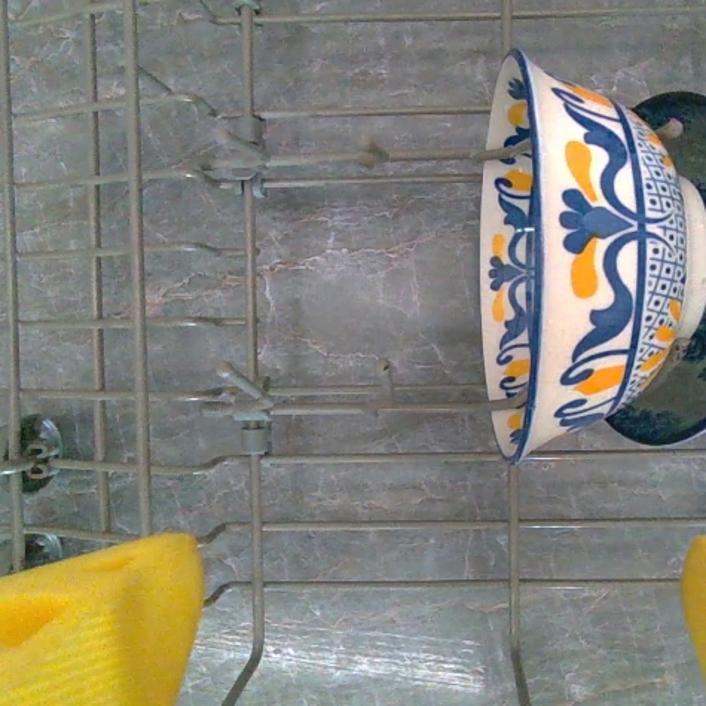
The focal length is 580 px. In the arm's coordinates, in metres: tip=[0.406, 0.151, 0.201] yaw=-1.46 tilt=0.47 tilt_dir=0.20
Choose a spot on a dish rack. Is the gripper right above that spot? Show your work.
Dish rack: at (245, 216)
Where the gripper would land: (460, 426)
Gap right in the picture ≈ -0.101 m
Gap up in the picture ≈ 0.100 m
Picture right, in the arm's axes = (cos(yaw), sin(yaw)) = (cos(-1.46), sin(-1.46)) = (0.111, -0.994)
Picture up, in the arm's axes = (-sin(yaw), cos(yaw)) = (0.994, 0.111)
Move = gap right × picture right + gap up × picture up = -0.101 × (0.111, -0.994) + 0.100 × (0.994, 0.111) = (0.088, 0.111) m
New position = tip + move = (0.406, 0.151) + (0.088, 0.111) = (0.494, 0.262) m
Distance to move = √(0.088² + 0.111²) = 0.142 m
Lined up (within 0.02 m)? 0.142 ≥ 0.02, so no
